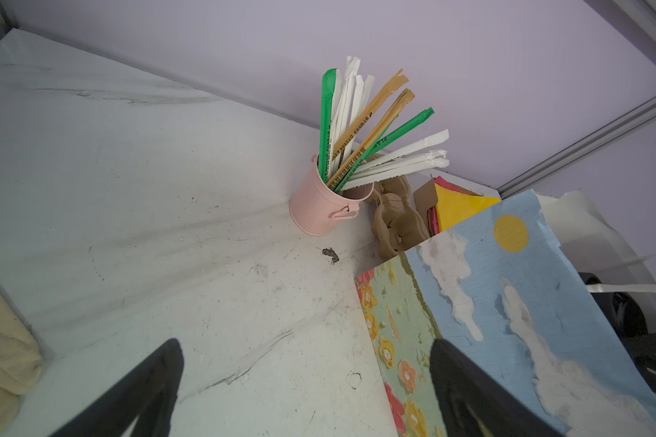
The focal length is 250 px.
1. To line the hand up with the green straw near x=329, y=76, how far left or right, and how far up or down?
Slide 0.9 inches to the right and 3.6 inches up.
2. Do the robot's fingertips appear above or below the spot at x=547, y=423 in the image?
In the image, the robot's fingertips are above the spot at x=547, y=423.
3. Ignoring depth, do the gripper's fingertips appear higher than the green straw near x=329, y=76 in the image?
No.
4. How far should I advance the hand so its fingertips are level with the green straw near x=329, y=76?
The green straw near x=329, y=76: 8.6 inches.
